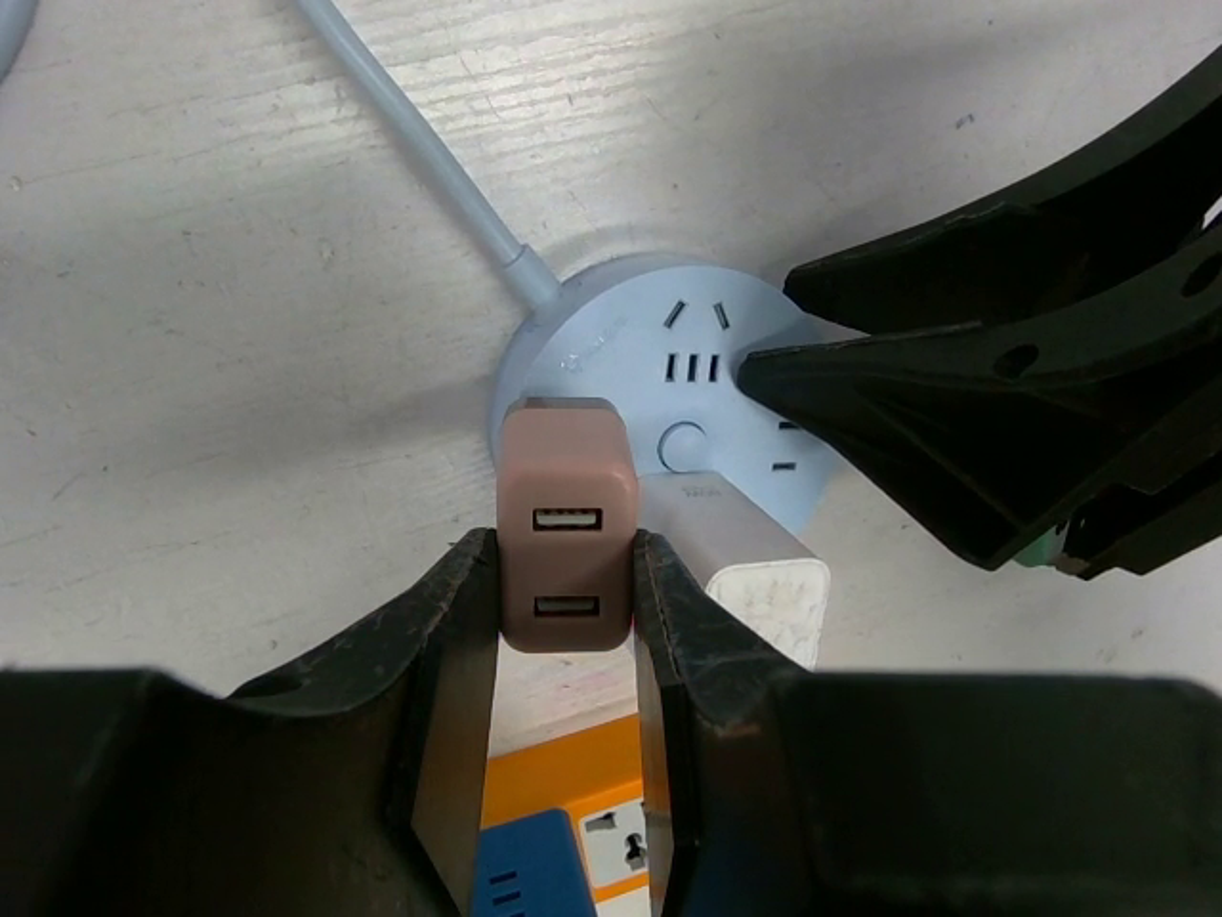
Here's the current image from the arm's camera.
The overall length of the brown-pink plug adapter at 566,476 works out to 5.1cm.
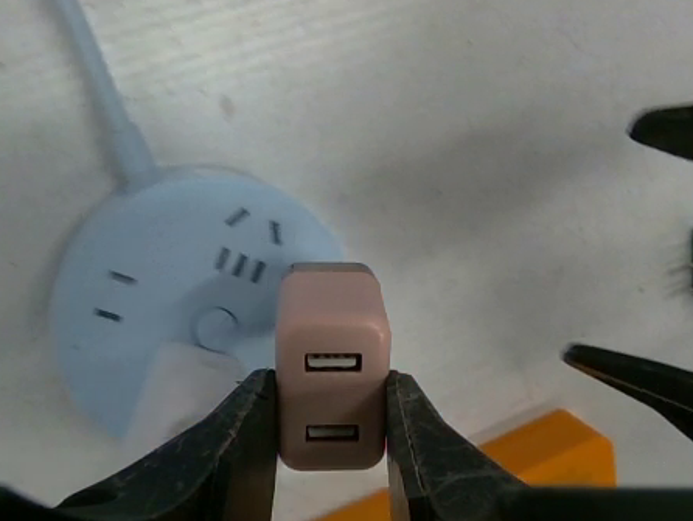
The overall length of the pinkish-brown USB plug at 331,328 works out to 5.2cm.
